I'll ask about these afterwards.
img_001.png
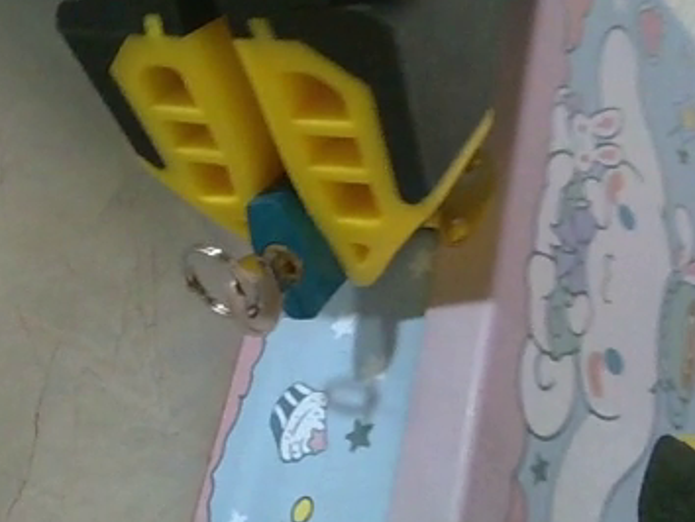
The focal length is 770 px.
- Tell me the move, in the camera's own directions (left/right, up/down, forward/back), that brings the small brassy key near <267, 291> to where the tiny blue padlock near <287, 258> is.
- Right by 0.4 cm / up by 0.5 cm / forward by 0.5 cm.
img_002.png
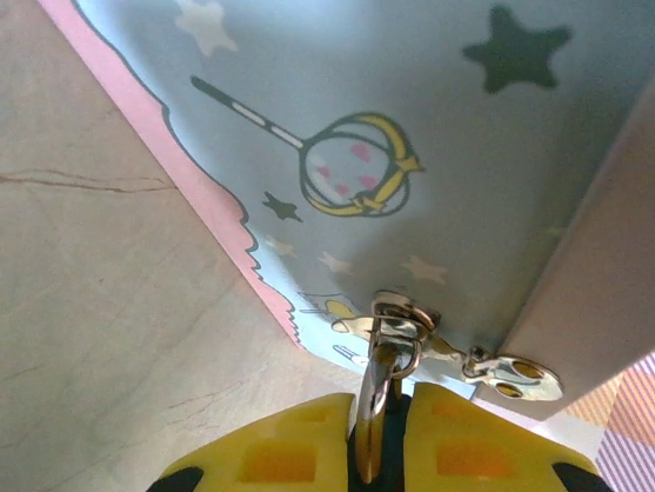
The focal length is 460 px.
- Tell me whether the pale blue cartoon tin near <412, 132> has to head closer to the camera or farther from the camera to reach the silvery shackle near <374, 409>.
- Farther.
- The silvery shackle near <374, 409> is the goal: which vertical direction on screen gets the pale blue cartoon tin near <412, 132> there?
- Down.
